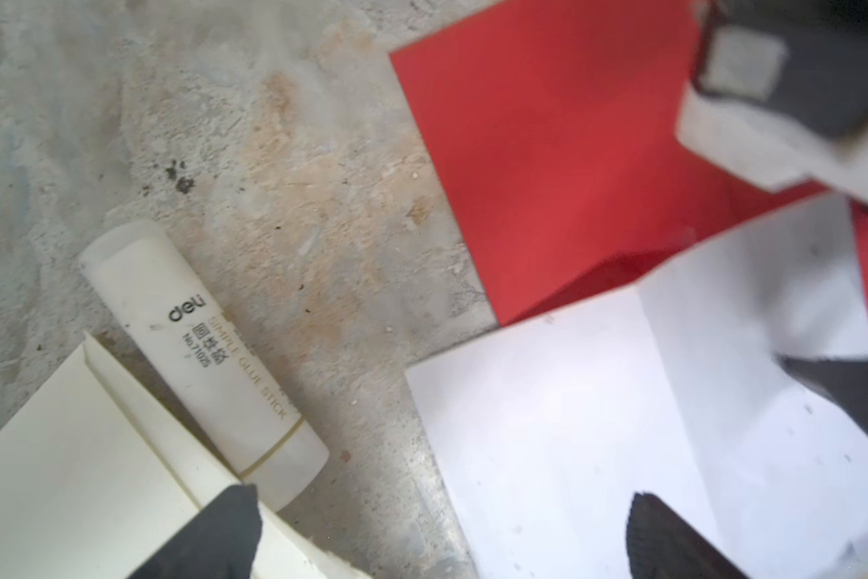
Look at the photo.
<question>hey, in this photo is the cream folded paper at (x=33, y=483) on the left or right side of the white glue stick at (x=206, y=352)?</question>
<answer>left</answer>
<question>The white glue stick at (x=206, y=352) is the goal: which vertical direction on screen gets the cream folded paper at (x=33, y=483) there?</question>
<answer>up</answer>
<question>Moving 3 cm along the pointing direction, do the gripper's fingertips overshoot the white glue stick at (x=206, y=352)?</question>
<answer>no</answer>
